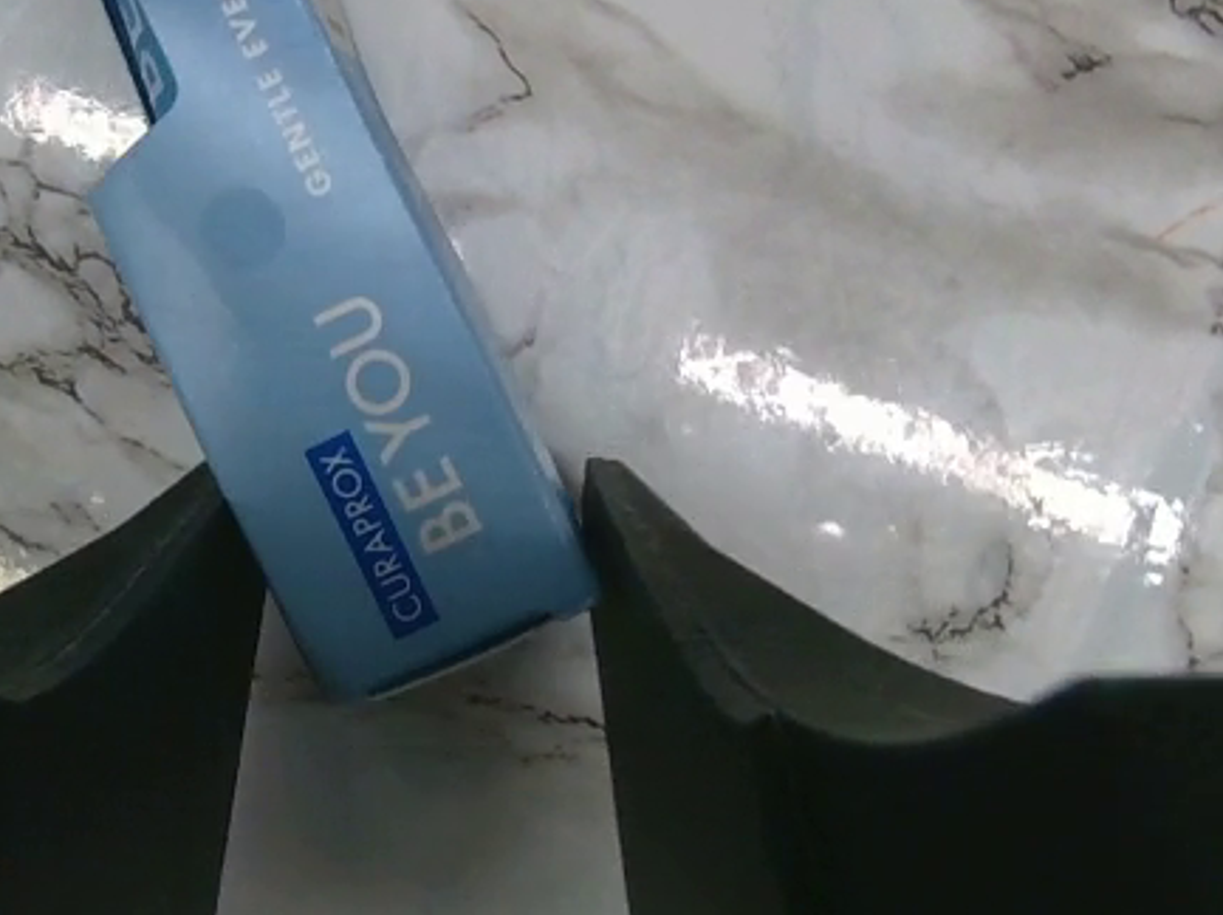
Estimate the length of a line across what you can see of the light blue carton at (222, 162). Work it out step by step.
Actual size ~ 3.1 cm
Edge pixels: (101, 219), (370, 94)
Size in pixels = sqrt((370 - 101)**2 + (219 - 94)**2) = 297 px
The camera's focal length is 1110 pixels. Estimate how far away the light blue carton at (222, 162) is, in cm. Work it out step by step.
Depth = focal length * actual size / size in pixels = 1110 * 3.1 / 297 = 11.6 cm
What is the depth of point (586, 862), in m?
0.156
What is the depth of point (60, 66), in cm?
15.7
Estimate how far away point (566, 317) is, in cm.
15.9
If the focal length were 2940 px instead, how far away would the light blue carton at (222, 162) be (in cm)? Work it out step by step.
Depth = focal length * actual size / size in pixels = 2940 * 3.1 / 297 = 30.7 cm
